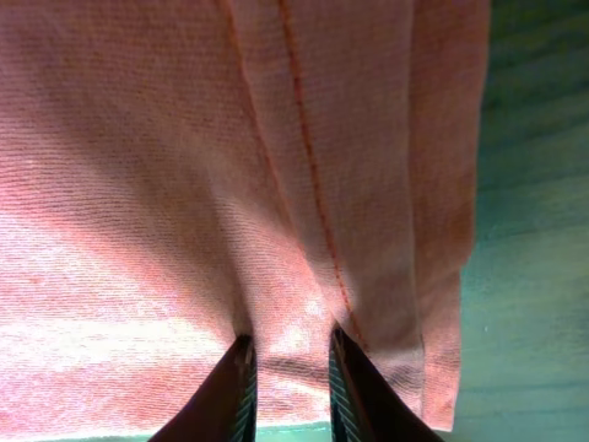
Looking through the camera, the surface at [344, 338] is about 9 cm away.
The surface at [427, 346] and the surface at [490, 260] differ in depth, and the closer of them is the surface at [490, 260].
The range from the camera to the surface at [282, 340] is 10 cm.
